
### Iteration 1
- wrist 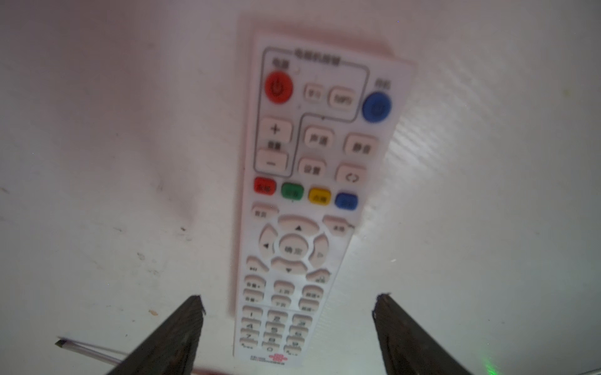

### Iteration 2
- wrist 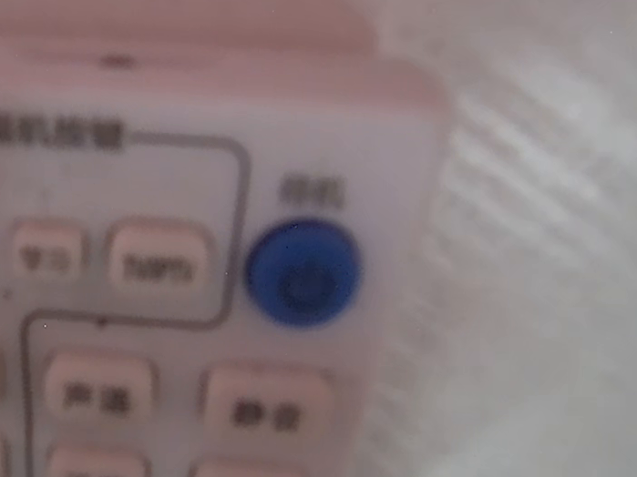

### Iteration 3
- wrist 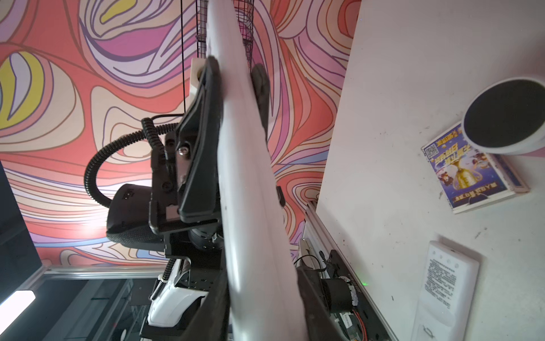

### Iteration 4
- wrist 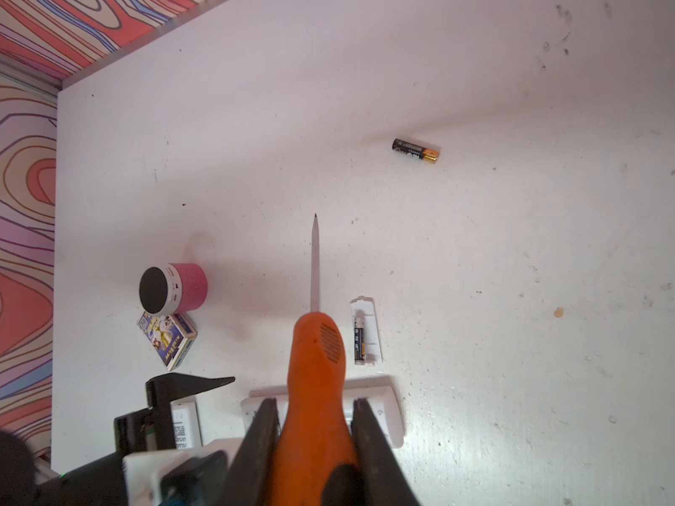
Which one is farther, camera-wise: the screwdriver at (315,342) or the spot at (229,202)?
the spot at (229,202)
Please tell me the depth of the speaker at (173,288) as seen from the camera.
323mm
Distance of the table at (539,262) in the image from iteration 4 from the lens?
244mm
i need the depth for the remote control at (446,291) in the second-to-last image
233mm
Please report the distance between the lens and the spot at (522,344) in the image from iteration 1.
152mm
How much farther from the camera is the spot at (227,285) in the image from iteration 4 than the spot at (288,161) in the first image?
284mm
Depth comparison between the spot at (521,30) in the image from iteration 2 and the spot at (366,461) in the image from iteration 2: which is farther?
the spot at (366,461) in the image from iteration 2
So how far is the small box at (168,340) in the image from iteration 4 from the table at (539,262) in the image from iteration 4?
425mm
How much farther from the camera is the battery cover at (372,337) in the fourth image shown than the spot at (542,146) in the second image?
224mm
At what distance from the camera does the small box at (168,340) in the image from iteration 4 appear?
368mm
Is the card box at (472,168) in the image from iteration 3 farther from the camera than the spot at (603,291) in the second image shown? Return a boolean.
true
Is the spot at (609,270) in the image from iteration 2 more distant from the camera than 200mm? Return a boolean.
false
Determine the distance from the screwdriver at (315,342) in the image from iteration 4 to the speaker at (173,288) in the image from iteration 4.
292mm
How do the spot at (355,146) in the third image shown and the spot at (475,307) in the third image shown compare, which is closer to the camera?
the spot at (475,307) in the third image shown
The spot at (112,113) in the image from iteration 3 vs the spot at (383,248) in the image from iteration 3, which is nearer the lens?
the spot at (383,248) in the image from iteration 3
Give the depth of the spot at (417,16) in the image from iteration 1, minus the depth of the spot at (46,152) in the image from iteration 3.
-484mm
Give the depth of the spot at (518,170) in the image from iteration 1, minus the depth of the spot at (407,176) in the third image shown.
-225mm
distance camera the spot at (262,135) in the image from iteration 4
346mm
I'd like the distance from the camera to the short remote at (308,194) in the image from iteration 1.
80mm
